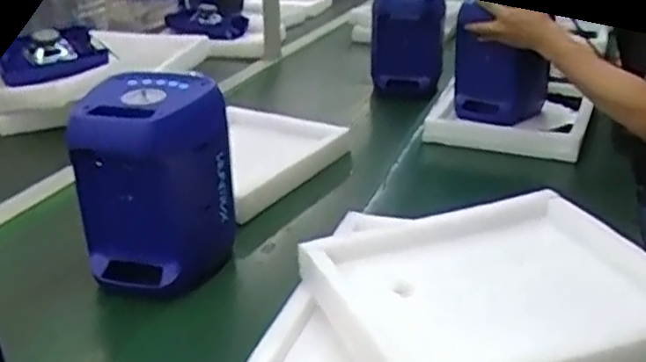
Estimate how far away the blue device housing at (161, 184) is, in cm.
87.6
